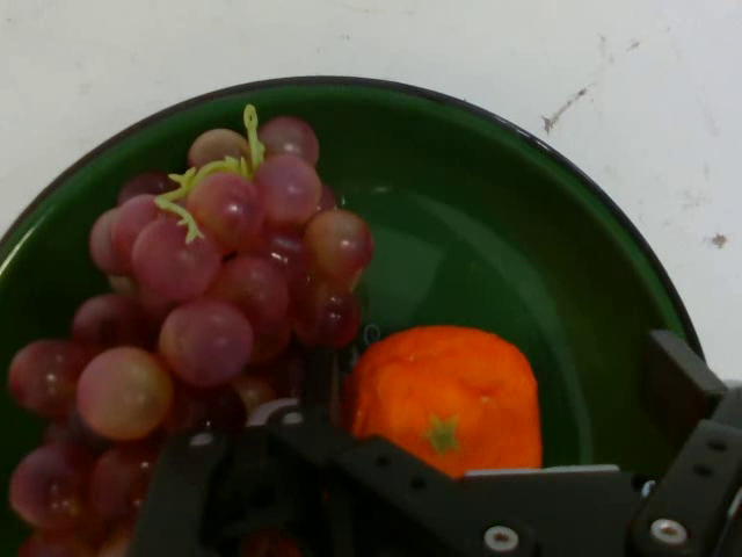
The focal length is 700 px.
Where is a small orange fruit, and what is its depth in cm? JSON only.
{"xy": [445, 388], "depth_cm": 17.8}
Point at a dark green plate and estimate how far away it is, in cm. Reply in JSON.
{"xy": [523, 209], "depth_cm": 22.4}
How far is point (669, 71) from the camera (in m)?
0.257
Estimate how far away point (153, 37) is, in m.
0.254
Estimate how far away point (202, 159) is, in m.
0.201
